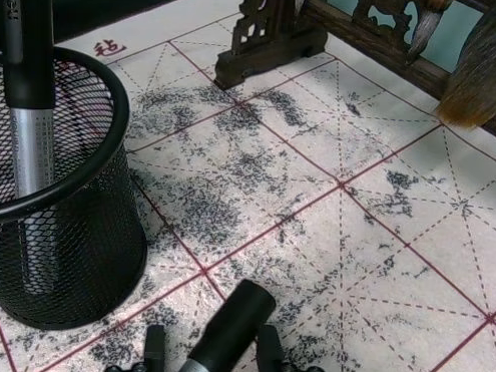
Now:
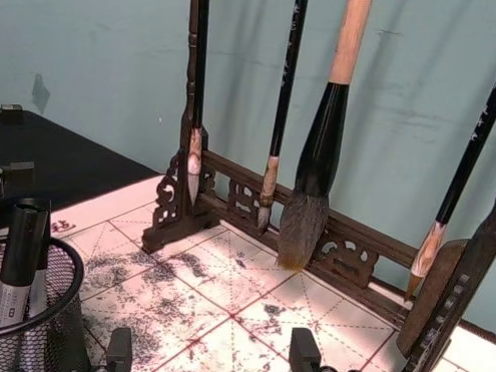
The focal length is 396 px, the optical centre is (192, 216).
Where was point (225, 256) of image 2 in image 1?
[332, 97]
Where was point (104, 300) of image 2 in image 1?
[164, 151]
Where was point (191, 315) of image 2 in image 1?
[283, 180]
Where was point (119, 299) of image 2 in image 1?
[184, 151]
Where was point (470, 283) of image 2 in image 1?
out of view
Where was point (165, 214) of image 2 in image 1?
[251, 29]
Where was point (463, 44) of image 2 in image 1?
out of view
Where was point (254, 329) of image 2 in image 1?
[371, 206]
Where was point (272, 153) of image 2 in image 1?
out of view
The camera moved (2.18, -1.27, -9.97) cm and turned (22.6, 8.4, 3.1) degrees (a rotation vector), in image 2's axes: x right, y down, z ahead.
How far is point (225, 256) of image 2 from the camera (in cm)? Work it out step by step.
In image 1: (332, 97)
Lens distortion: small
Corrected for the turn = (332, 97) rotated by (-22.6, -8.4, -3.1) degrees = (263, 253)
Parallax in x = 263 − 225 = 38 px
Pixels from centre = 263 − 192 = 71 px
Depth = (focal length × move right − pixels from centre × move ahead) ÷ parallax = (396 × 2.18 − 71 × (-9.97)) ÷ 38 = (863.28 − (-707.87)) ÷ 38 = 1571.15 ÷ 38 = 41.3 cm
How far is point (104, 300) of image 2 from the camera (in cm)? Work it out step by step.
In image 1: (164, 151)
Lens distortion: small
Corrected for the turn = (164, 151) rotated by (-22.6, -8.4, -3.1) degrees = (104, 313)
Parallax in y = 313 − 300 = 13 px
Pixels from centre = 313 − 216 = 97 px
Depth = (focal length × move down − pixels from centre × move ahead) ÷ parallax = (396 × (-1.27) − 97 × (-9.97)) ÷ 13 = (-502.92 − (-967.09)) ÷ 13 = 464.17 ÷ 13 = 35.7 cm
